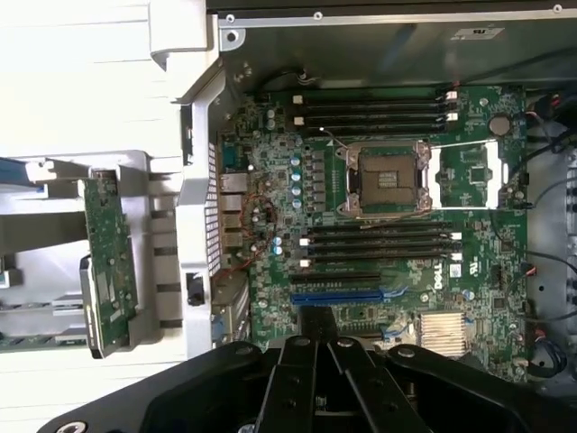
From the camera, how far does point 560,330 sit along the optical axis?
14.41 inches

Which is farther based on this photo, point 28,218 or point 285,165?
point 285,165

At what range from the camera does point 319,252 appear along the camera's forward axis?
14.13 inches

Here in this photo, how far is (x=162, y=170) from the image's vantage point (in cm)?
38.0

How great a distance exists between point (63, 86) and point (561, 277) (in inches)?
22.16

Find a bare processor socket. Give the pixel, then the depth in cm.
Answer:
[388,176], 35.6 cm

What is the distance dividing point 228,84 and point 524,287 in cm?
34.9

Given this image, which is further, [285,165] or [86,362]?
[86,362]

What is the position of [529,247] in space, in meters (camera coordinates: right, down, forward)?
(0.250, 0.028, 0.363)

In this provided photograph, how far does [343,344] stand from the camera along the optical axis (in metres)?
0.11

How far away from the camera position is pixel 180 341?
15.22 inches

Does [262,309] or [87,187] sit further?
[262,309]

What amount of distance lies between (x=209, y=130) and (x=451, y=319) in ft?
0.99

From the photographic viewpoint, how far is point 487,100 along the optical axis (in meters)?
0.35

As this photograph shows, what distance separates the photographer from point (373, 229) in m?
0.36

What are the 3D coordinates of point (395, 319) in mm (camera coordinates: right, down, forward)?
(111, 102, 365)

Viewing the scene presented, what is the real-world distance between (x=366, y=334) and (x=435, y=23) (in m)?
0.28

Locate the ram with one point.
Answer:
(110,253)

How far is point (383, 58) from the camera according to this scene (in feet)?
0.93
